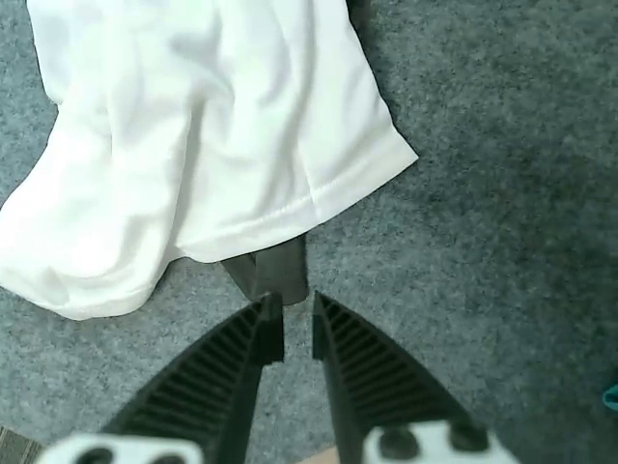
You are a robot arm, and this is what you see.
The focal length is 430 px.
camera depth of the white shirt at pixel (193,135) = 0.21 m
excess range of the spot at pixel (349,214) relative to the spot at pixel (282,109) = 0.04 m
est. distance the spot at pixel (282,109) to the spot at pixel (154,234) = 0.09 m
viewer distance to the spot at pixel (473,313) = 0.25 m
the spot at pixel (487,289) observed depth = 0.25 m
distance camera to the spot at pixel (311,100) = 0.22 m
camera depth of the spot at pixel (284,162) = 0.22 m
